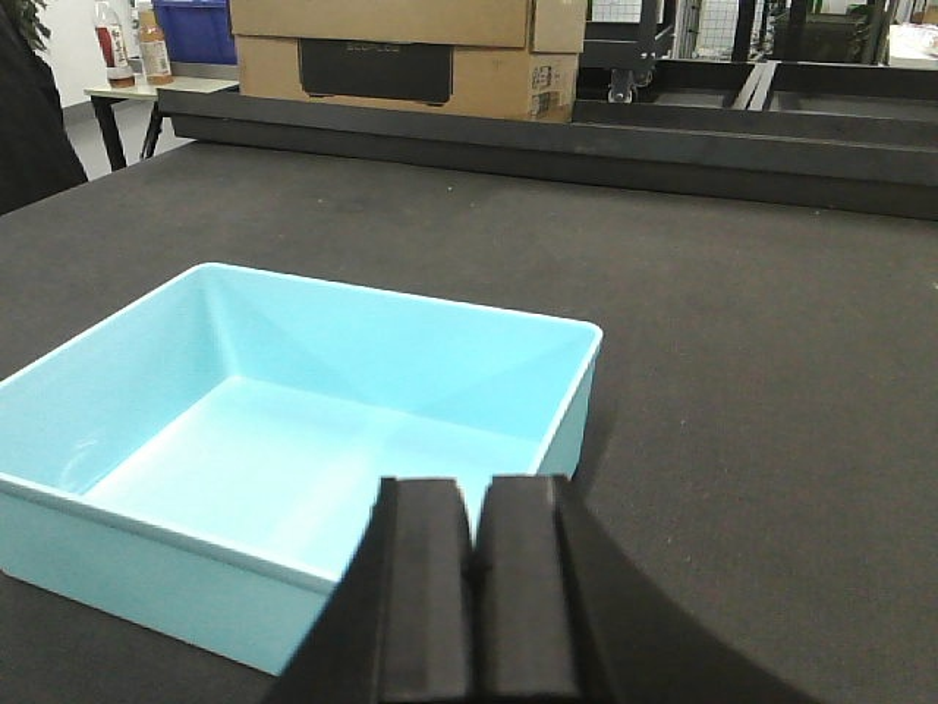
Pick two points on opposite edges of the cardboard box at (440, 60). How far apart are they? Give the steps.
Physical span ≈ 52.3 cm
Edge pixels: (239, 60), (578, 60)
Span in pixels = 578 - 239 = 339 px
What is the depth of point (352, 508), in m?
0.460
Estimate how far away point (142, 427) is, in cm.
52.0
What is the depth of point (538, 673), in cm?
7.7
